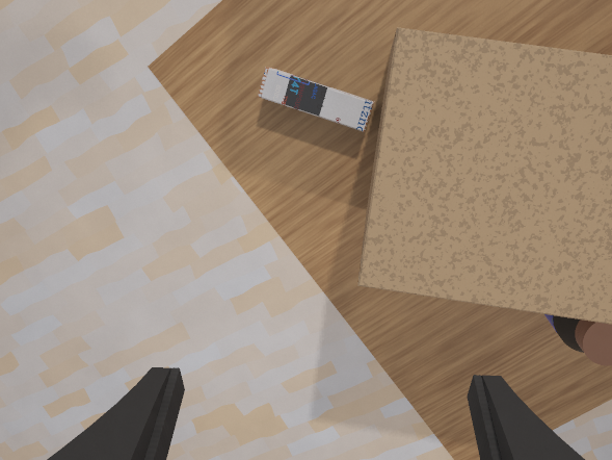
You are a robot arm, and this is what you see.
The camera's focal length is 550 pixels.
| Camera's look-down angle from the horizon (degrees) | 73 |
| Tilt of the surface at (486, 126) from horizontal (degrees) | 0 |
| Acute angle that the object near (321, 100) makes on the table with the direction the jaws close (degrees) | 16 |
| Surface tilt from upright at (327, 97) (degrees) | 90 |
